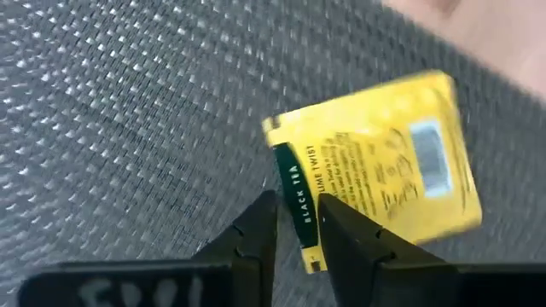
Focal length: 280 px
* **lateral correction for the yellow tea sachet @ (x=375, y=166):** right
